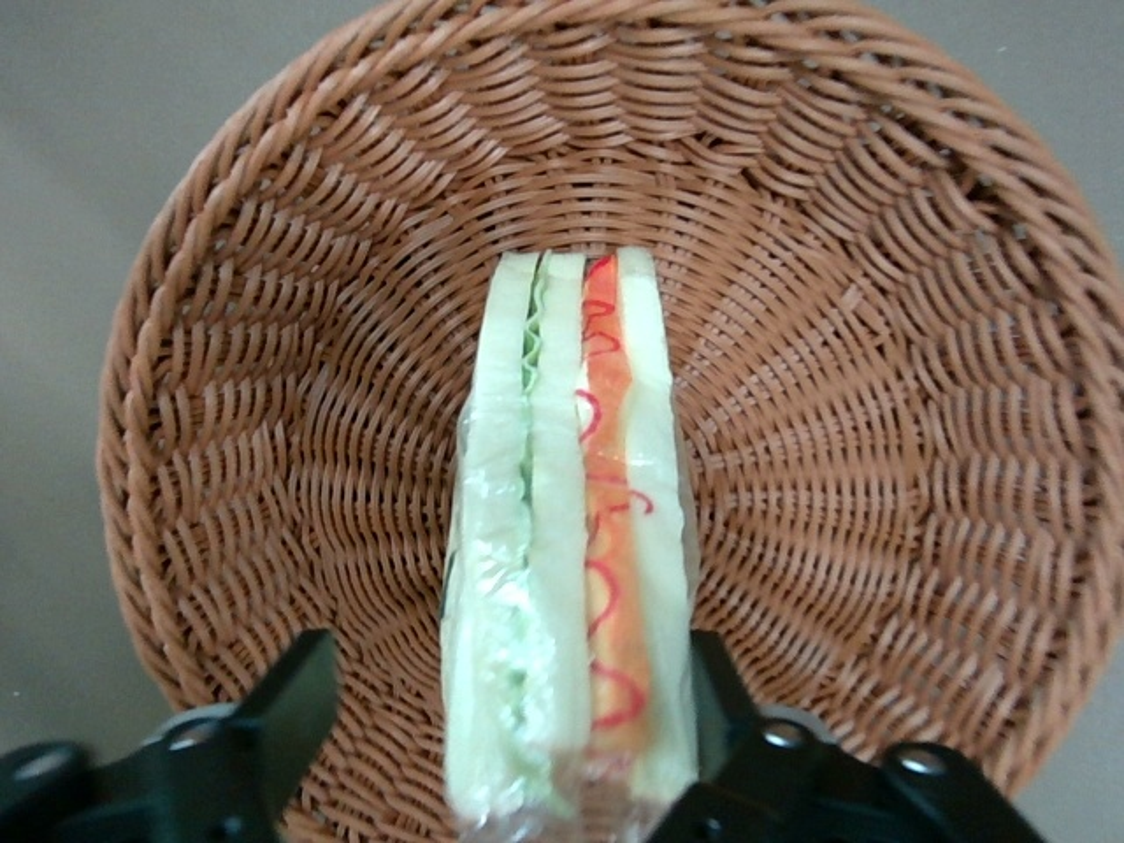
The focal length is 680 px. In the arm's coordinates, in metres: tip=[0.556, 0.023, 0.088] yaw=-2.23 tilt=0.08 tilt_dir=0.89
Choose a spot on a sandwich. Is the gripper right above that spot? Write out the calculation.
Sandwich: pixel (564, 527)
Where the gripper would land: (516, 648)
Offset right in the picture ~ 0.013 m
Offset up in the picture ~ 0.033 m
Picture right, in the arm's axes = (cos(yaw), sin(yaw)) = (cos(-2.23), sin(-2.23)) = (-0.612, -0.790)
Picture up, in the arm's axes = (-sin(yaw), cos(yaw)) = (0.790, -0.612)
Move = offset right * picture right + offset up * picture up = 0.013 * (-0.612, -0.790) + 0.033 * (0.790, -0.612) = (0.018, -0.030) m
Target = tip + move = (0.556, 0.023) + (0.018, -0.030) = (0.574, -0.007) m
Length of the move = sqrt(0.018**2 + (-0.030)**2) = 0.035 m
Lined up (within 0.02 m)? 0.035 >= 0.02, so no
